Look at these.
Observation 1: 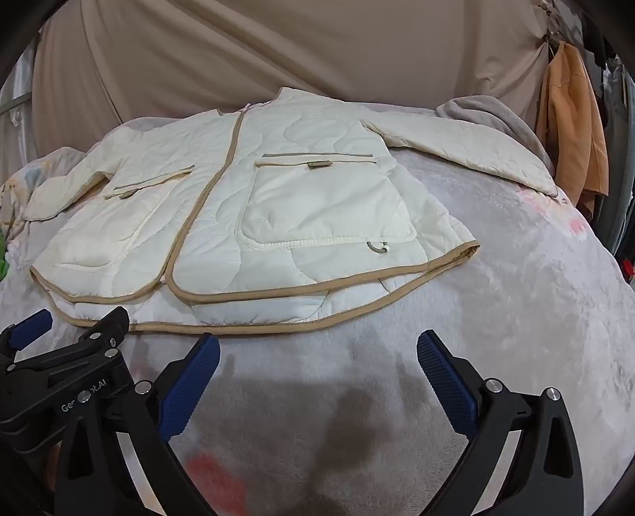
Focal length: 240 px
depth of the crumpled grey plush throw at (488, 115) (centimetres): 41.0
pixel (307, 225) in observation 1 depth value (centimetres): 18.7
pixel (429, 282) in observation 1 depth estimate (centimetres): 17.7
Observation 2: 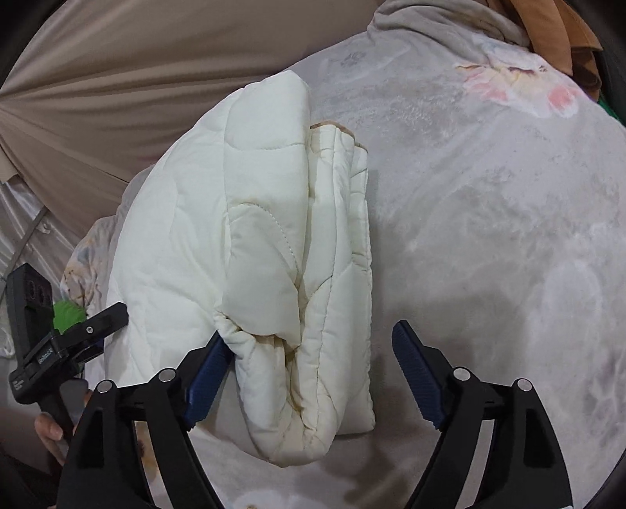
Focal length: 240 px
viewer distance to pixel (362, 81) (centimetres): 31.4
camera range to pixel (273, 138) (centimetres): 11.4
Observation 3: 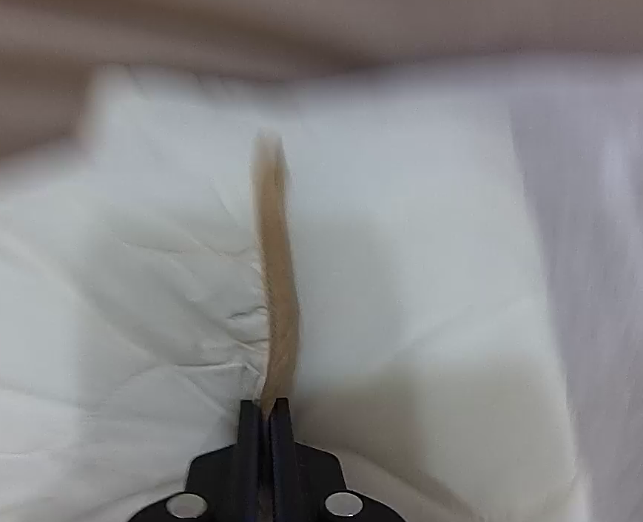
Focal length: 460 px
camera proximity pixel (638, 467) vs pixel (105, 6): pixel (638, 467)
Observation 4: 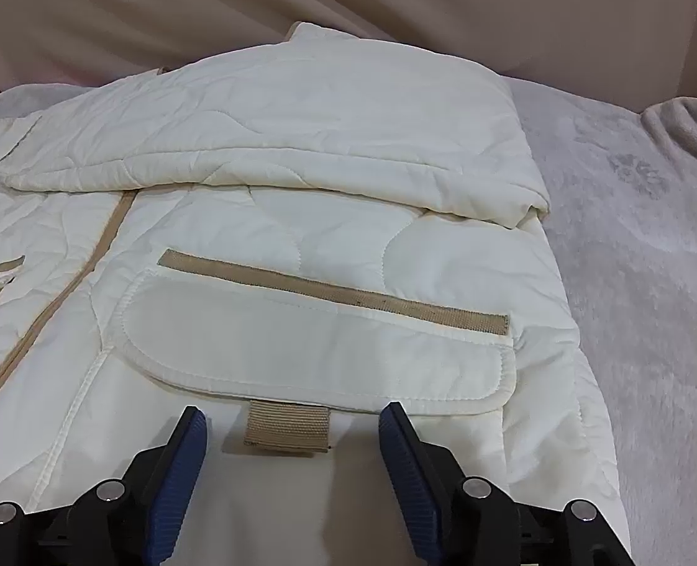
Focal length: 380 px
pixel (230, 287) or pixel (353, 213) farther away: pixel (353, 213)
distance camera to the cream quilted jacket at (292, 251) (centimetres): 16.9
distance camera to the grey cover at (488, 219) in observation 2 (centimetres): 13.3
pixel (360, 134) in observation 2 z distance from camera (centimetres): 25.7
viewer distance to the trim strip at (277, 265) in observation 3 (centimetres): 17.6
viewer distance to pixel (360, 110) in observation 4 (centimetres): 22.7
